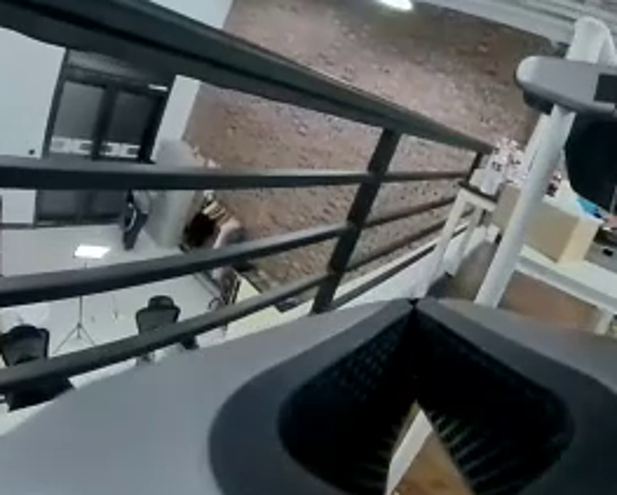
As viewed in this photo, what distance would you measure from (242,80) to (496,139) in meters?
3.669

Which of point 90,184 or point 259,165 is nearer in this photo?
point 90,184

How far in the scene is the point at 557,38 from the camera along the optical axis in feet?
8.766

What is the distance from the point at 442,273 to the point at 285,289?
1764mm

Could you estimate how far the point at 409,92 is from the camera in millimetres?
3898

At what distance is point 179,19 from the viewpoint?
395 millimetres

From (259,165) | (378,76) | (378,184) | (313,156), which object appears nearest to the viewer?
(378,184)

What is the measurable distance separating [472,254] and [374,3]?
3.571 metres

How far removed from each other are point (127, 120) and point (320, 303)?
606.8cm

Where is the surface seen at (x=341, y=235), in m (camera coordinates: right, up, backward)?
(0.103, 0.036, -1.167)

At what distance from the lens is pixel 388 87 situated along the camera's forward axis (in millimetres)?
4057

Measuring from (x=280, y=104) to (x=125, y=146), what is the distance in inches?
120.15

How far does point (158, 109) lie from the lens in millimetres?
6160

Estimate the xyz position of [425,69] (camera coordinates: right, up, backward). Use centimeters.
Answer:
(135.2, 210.8, -371.3)

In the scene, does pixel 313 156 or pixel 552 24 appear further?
pixel 313 156

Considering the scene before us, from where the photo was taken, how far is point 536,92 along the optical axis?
19.3 centimetres

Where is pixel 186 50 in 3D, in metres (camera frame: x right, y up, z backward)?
(-0.176, 0.247, -0.432)

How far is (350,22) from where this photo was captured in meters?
4.236

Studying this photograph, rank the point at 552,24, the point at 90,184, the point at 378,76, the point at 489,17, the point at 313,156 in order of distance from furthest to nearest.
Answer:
the point at 313,156, the point at 378,76, the point at 489,17, the point at 552,24, the point at 90,184

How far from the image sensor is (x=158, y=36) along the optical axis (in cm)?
39.4

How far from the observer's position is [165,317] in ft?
12.474

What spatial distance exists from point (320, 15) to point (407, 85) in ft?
6.246
